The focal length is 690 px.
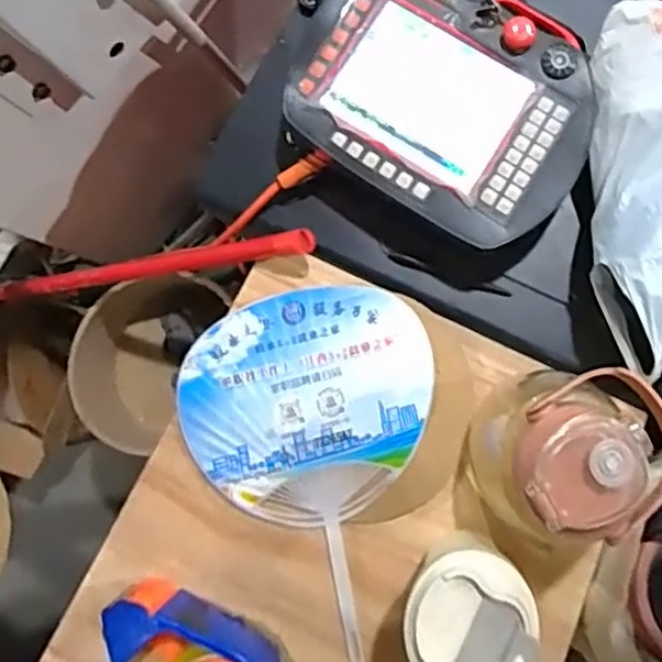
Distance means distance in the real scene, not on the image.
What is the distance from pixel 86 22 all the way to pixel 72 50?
3.5 centimetres

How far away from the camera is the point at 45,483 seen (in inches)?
51.42

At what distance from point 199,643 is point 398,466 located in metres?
0.20

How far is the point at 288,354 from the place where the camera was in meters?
0.68

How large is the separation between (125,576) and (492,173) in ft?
1.54

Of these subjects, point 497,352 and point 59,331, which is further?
point 59,331

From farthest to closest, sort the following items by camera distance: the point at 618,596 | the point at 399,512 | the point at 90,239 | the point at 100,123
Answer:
the point at 90,239, the point at 100,123, the point at 399,512, the point at 618,596

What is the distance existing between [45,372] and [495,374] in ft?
2.35

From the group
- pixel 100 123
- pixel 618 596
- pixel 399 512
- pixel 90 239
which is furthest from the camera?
pixel 90 239

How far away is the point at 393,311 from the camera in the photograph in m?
0.67

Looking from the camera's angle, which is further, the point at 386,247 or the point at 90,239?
the point at 90,239

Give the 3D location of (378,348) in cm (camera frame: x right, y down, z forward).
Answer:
(4.8, 1.1, 67.2)

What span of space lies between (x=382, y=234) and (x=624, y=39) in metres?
0.30

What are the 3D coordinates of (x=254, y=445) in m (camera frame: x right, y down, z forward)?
(-0.062, 0.092, 0.685)

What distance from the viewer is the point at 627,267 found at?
0.53 m

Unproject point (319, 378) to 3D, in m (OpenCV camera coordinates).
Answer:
(-0.006, 0.037, 0.680)

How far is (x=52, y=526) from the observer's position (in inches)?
51.05

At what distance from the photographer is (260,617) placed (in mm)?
687

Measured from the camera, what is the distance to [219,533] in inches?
27.45

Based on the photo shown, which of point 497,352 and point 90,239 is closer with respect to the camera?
point 497,352

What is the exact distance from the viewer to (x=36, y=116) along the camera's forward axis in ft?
2.47

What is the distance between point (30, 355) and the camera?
3.642 feet

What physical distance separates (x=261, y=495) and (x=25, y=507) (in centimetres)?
75.2
